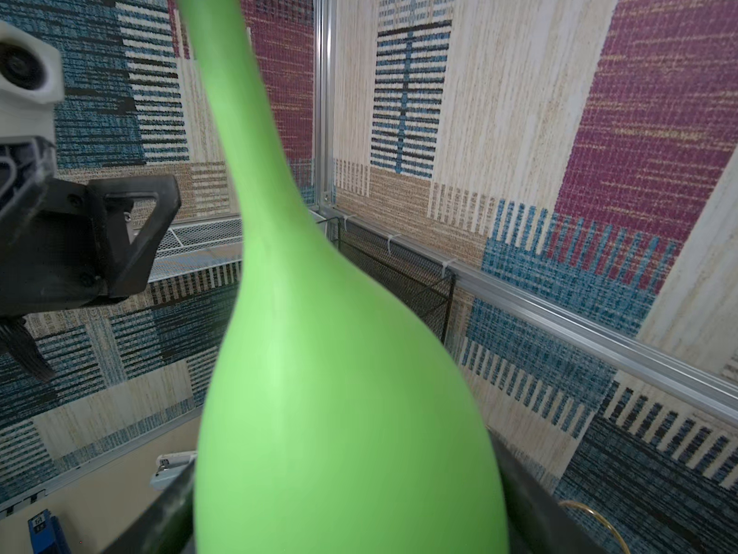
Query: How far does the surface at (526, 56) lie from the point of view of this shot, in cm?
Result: 40.4 centimetres, roughly.
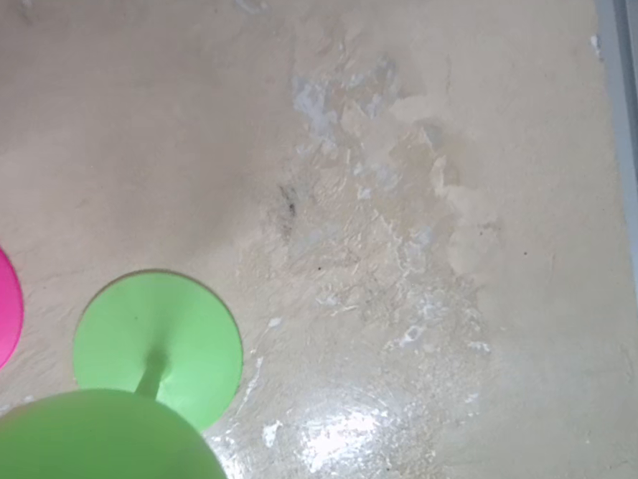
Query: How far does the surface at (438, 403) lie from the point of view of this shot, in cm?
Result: 23.5 centimetres, roughly.
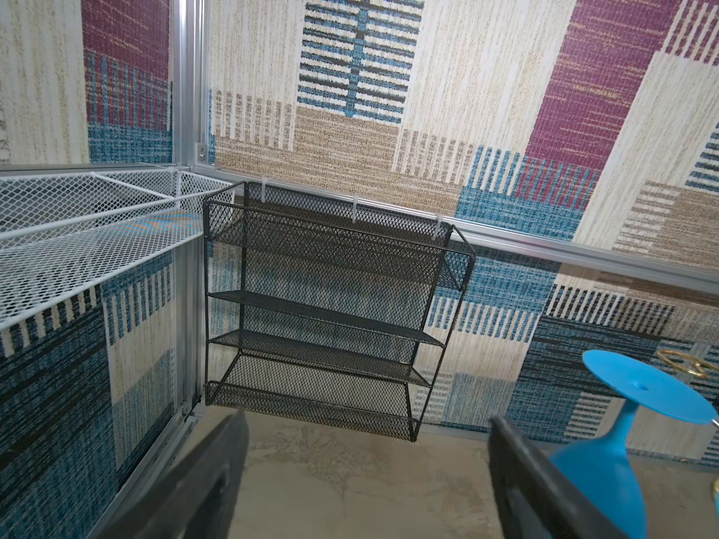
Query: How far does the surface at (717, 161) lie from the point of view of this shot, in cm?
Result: 45.9 centimetres, roughly.
